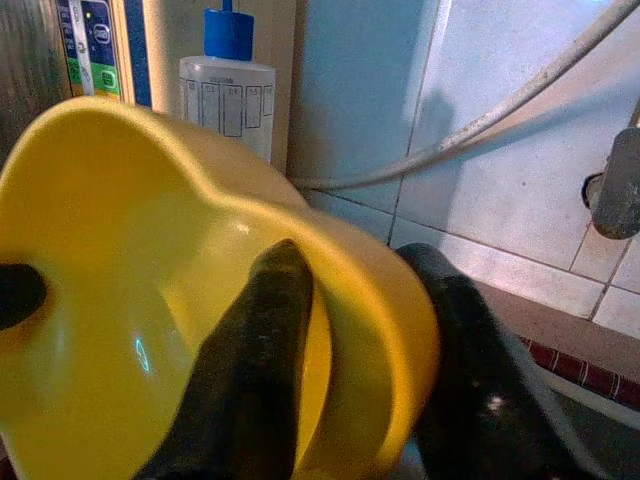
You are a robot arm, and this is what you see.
Input: Is the distance from the camera to the spot at (177, 88) smaller than the distance from the camera to the spot at (168, 350)?
Output: No.
Input: The spot at (350, 136) or the bowl at (111, 251): which one is nearer the camera? Tell me briefly.
Output: The bowl at (111, 251), I think.
Input: What's the camera depth reading for the spot at (232, 203) (millimetres)? Tell me briefly.
Output: 72 mm or so.
Input: What depth does the camera see the spot at (470, 176) at (millimetres)? Answer in a sentence.
Output: It's about 357 mm away.
Input: how much further is the spot at (416, 190) than the spot at (519, 165) from the cam
Measure in millimetres. Tell me briefly.
Output: Something like 55 mm.
